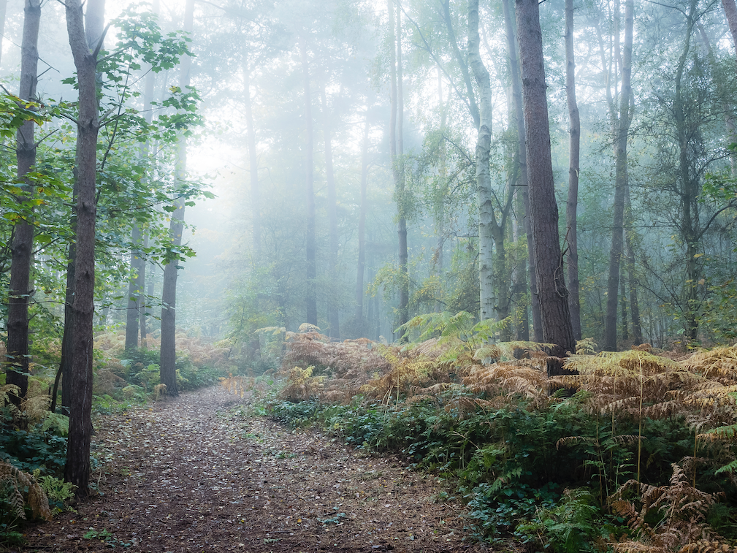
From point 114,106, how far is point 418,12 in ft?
41.4

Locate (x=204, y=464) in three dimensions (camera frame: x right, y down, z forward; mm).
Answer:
(-2336, 2705, 7468)

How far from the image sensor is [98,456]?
713 cm

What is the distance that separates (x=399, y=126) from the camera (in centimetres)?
2012

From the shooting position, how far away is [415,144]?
34.8 metres

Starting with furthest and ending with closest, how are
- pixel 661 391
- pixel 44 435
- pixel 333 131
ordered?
1. pixel 333 131
2. pixel 44 435
3. pixel 661 391

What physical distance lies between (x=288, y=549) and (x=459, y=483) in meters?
2.01

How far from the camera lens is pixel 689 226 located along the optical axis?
13.2 metres

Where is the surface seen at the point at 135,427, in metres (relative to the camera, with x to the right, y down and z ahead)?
(-4.23, 2.76, 9.52)

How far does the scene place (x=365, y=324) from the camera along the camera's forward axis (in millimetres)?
29179

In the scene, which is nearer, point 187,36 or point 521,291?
point 187,36

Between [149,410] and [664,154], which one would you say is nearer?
[149,410]

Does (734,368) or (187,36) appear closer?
(734,368)

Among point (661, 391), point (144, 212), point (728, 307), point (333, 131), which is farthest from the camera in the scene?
point (333, 131)

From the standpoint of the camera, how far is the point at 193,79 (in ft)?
65.3

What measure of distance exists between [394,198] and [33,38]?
9.67 metres

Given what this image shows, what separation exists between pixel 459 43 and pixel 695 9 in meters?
6.96

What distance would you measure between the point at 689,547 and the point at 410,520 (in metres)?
2.73

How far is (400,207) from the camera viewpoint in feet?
51.8

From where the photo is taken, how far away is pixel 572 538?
3.74 m

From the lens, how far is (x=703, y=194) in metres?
12.5

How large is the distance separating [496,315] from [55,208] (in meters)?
9.03

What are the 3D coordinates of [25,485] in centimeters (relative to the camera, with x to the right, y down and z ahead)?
(-316, 194, 484)
